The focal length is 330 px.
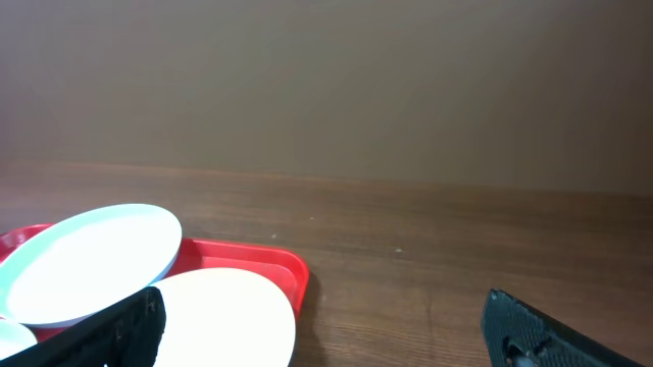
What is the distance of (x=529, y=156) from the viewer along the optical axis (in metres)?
0.554

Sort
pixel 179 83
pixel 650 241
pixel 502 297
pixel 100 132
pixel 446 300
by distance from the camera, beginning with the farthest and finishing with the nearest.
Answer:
pixel 100 132, pixel 179 83, pixel 650 241, pixel 446 300, pixel 502 297

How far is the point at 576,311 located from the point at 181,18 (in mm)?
677

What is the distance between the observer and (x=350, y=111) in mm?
571

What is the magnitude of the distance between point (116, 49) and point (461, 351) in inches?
27.42

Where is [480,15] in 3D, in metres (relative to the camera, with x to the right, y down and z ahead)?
(0.228, -0.242, 0.478)

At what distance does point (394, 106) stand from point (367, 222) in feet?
0.675

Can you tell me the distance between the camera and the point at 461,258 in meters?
0.413

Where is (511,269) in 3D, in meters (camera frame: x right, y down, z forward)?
(0.225, 0.105, 0.393)

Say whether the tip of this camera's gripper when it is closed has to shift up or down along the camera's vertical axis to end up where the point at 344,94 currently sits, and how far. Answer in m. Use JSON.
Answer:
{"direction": "up", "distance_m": 0.183}

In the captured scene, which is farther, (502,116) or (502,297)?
(502,116)

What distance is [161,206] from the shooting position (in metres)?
0.526

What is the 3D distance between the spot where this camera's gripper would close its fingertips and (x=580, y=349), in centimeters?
5.9

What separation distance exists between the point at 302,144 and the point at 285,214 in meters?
0.160

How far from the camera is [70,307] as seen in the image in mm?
324

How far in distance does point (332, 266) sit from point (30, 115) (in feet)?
2.352

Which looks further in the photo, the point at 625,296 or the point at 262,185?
the point at 262,185

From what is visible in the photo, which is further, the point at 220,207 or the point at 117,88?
the point at 117,88

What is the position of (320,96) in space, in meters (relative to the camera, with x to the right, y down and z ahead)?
(-0.005, -0.147, 0.568)

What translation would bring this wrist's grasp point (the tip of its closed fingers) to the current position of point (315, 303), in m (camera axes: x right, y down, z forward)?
(-0.008, 0.091, 0.249)

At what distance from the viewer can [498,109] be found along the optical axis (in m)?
0.529

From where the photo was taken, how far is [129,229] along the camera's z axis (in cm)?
42.9

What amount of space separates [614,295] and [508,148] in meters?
0.268

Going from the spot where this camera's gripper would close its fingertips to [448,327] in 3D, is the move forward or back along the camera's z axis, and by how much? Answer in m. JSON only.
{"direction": "forward", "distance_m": 0.222}

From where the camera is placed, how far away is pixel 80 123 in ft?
2.189

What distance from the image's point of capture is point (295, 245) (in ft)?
1.428

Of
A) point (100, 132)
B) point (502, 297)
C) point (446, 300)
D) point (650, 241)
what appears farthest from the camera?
point (100, 132)
